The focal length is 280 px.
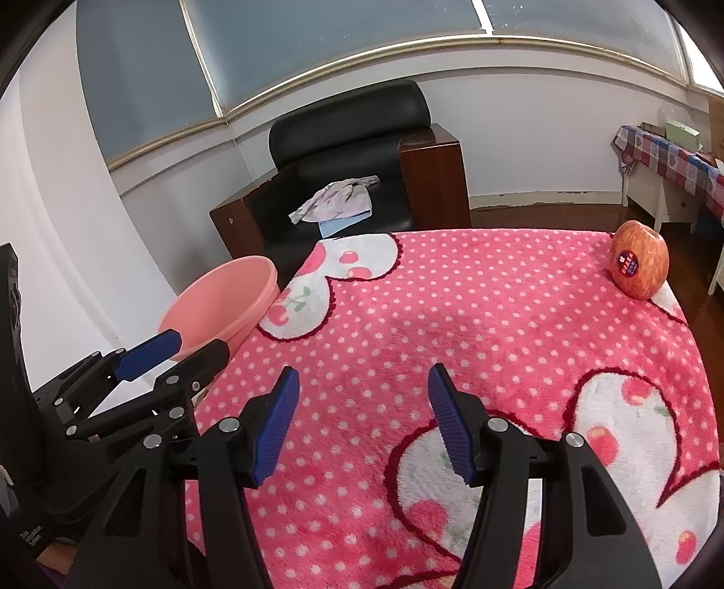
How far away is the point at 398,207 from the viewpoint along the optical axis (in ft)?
2.88

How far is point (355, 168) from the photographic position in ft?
3.87

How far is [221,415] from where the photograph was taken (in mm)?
241

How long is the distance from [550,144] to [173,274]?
2.07 m

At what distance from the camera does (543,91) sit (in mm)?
914

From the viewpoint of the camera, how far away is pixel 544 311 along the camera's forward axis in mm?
231

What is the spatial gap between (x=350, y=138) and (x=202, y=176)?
2.688 ft

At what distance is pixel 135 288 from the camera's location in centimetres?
73.2

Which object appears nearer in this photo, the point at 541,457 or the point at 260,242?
the point at 541,457

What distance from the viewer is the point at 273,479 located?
0.586 ft

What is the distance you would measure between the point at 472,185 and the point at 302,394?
153.5 centimetres

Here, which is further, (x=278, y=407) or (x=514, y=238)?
(x=514, y=238)

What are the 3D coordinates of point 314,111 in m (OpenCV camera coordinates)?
(-0.241, -0.936, 1.155)

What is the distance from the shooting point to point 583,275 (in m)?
0.24

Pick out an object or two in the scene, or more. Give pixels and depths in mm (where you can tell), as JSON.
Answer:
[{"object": "dark sticker", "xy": [626, 263]}, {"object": "pink polka-dot tablecloth", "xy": [452, 317], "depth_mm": 265}, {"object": "pink plastic bin", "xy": [222, 308], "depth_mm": 476}]

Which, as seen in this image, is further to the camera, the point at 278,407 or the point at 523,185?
the point at 523,185

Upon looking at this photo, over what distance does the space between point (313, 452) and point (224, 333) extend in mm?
180

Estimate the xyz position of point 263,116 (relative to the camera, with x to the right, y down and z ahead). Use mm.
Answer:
(-572, -1046, 1284)
